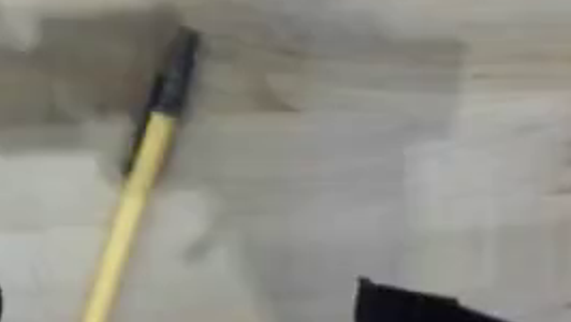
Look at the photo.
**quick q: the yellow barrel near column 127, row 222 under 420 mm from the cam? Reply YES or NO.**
YES

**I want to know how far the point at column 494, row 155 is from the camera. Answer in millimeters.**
approximately 359 mm

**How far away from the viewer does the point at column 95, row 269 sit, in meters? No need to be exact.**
approximately 0.34 m

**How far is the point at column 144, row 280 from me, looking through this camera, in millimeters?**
approximately 346 mm

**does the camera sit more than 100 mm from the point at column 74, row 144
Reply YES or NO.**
YES

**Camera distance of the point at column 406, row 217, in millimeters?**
approximately 361 mm

